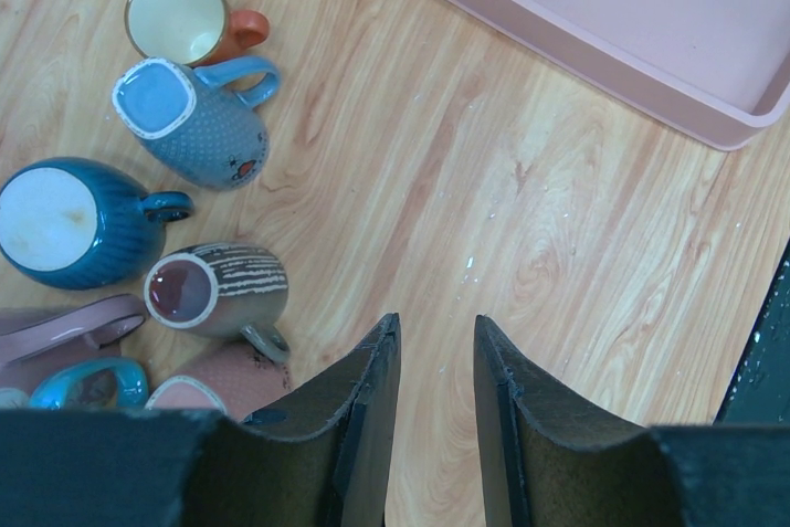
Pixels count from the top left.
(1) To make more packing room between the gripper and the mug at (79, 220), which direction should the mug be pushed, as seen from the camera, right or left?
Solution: left
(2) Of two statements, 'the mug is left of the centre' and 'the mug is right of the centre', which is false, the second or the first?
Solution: the second
